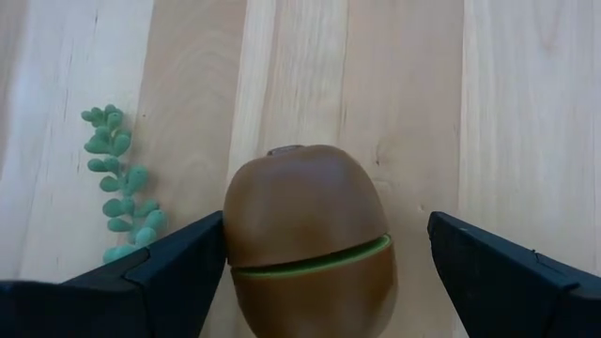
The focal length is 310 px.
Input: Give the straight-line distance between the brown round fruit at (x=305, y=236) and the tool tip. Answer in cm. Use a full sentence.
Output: The gap between the jaw tips and the brown round fruit at (x=305, y=236) is about 2.5 cm.
